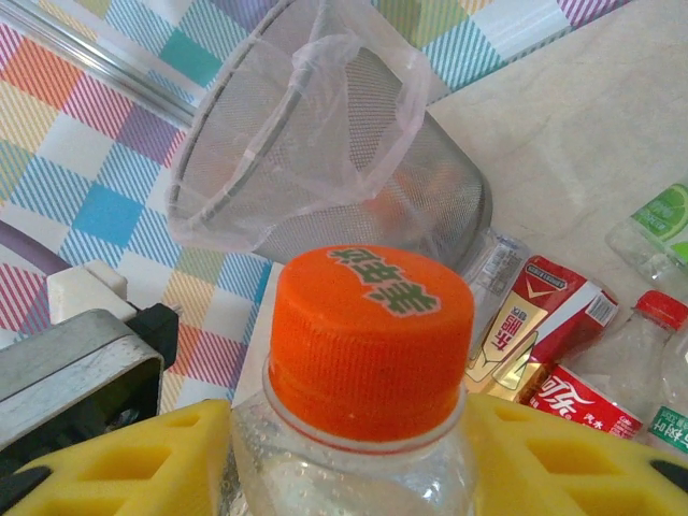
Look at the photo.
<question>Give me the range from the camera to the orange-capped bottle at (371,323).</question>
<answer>5.4cm</answer>
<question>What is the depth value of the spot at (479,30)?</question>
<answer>54.5cm</answer>
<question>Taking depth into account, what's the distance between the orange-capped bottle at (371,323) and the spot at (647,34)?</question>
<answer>53.4cm</answer>
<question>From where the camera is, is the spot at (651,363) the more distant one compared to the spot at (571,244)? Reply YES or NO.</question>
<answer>NO</answer>
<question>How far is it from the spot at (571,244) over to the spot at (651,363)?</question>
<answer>14.0cm</answer>
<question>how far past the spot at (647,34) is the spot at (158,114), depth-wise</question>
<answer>37.3cm</answer>
